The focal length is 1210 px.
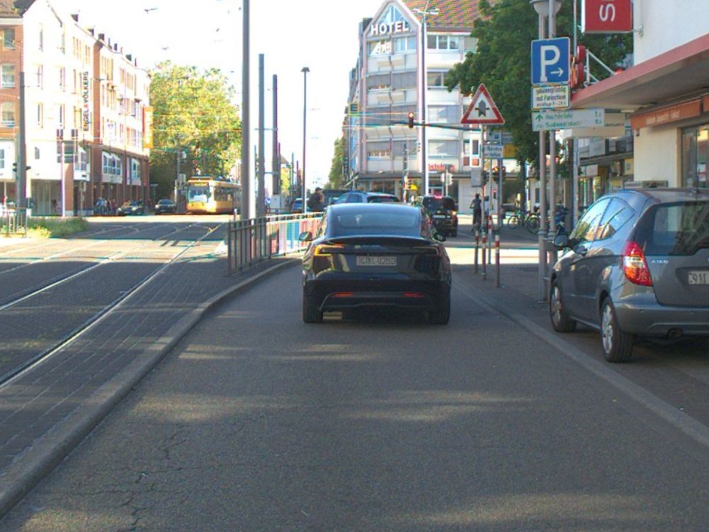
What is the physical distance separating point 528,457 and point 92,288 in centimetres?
1353

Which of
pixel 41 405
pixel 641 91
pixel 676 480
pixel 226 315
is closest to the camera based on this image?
pixel 676 480

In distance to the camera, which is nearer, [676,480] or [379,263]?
[676,480]

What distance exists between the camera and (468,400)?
9419 millimetres

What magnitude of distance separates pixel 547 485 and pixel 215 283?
1430 centimetres

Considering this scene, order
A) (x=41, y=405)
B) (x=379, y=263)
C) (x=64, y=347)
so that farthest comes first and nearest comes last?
(x=379, y=263) → (x=64, y=347) → (x=41, y=405)

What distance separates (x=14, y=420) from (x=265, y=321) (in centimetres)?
722

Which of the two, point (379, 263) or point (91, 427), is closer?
point (91, 427)

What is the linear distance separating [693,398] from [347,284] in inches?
223

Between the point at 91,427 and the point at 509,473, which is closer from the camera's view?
the point at 509,473

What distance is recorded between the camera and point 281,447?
7.59 meters

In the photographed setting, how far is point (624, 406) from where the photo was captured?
9.28 m

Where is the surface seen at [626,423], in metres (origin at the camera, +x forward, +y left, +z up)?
(8.49, -1.89, -1.04)

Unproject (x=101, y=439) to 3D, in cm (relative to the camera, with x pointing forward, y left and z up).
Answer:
(787, 163, -106)

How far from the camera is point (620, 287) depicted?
11369 mm

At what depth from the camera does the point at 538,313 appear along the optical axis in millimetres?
16092

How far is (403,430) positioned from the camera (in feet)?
26.8

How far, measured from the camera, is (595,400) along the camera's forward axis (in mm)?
9485

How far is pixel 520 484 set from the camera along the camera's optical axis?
22.0ft

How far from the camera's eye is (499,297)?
60.9ft

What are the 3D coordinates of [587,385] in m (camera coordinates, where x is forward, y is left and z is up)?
(10.32, -1.98, -0.96)

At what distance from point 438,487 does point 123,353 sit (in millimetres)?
5638

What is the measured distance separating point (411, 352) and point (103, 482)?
6.03 meters
